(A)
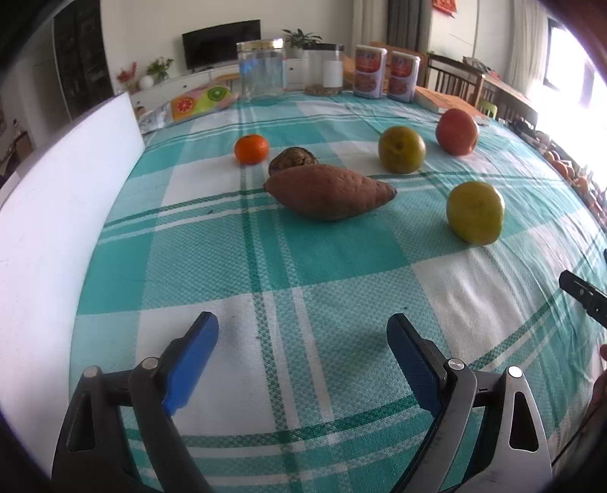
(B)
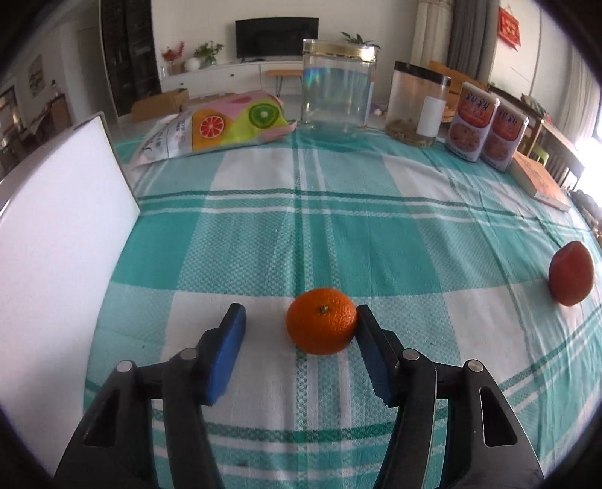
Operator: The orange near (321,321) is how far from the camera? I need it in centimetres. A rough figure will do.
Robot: Depth: 10 cm.
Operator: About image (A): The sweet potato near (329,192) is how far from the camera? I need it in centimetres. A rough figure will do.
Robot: It's 14 cm away.
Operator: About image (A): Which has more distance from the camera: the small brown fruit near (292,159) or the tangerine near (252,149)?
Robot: The tangerine.
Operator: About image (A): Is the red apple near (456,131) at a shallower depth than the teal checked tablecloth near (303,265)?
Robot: No.
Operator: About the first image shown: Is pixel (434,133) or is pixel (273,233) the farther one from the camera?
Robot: Pixel (434,133) is the more distant one.
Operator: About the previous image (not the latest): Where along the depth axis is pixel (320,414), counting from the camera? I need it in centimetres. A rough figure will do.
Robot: It's roughly 9 cm from the lens.
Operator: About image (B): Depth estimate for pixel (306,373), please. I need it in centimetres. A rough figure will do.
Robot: The camera is 11 cm from pixel (306,373).
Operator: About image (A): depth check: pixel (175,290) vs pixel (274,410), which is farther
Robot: Pixel (175,290) is deeper.
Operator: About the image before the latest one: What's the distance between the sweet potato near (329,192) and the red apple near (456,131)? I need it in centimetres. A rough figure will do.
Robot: Close to 22 cm.
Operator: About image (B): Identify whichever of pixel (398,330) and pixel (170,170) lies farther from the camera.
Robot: Pixel (170,170) is further away.
